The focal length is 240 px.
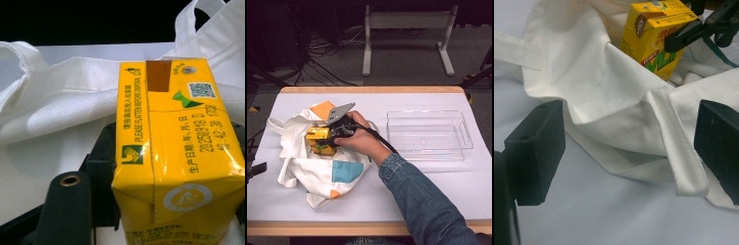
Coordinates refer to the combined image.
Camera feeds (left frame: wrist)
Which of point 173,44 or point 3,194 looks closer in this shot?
point 3,194

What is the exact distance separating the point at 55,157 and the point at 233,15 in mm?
156

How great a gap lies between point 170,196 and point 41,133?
9.5cm

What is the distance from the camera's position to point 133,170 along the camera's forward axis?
0.061 m

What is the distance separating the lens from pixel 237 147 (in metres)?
0.063

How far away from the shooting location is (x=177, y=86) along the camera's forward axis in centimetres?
7.6

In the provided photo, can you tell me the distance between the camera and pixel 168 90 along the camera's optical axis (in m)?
0.075

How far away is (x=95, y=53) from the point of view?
0.978ft

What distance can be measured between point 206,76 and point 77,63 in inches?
5.70

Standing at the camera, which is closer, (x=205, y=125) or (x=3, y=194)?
(x=205, y=125)

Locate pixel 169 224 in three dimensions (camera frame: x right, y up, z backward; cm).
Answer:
(1.5, -3.3, -7.4)

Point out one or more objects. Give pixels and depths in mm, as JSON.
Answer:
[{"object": "carton", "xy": [177, 150], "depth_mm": 63}]

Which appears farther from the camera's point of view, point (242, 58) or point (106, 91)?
point (242, 58)

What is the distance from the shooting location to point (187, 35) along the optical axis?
0.660 ft

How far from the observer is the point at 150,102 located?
73 mm

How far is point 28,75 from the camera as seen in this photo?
0.462 ft

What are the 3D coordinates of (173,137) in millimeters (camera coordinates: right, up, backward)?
(14, -4, -65)
